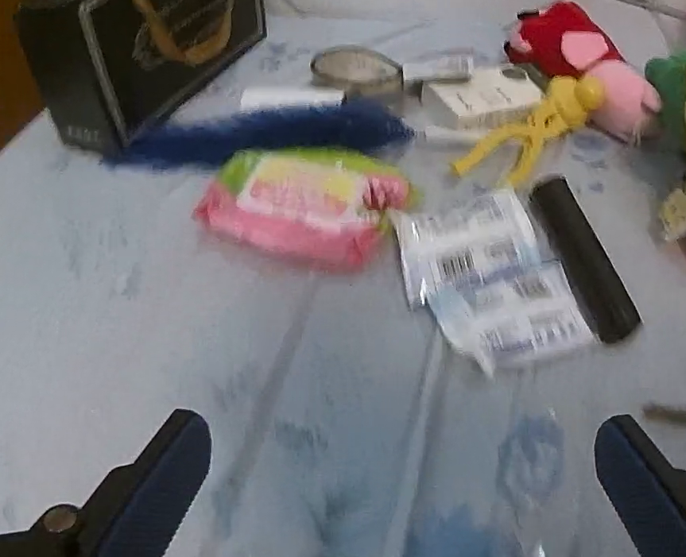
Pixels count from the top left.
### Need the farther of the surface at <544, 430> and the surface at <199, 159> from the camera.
surface at <199, 159>

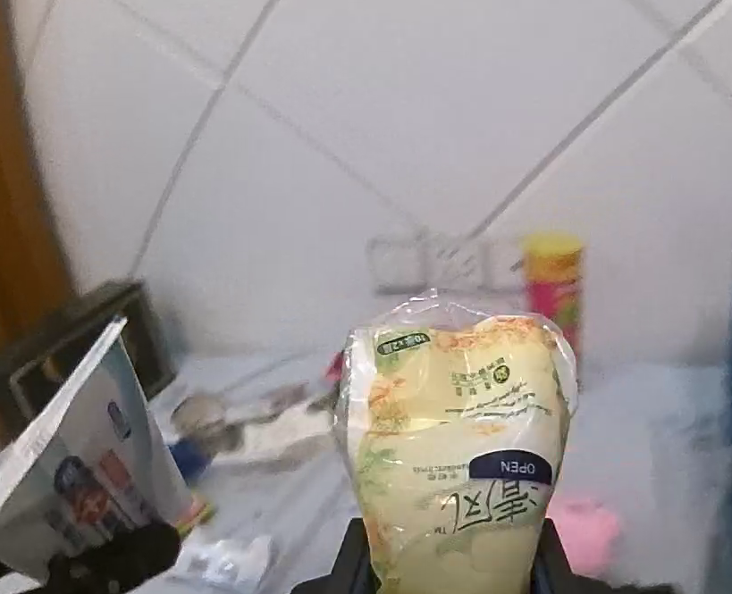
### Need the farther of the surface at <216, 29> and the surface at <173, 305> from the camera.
surface at <173, 305>

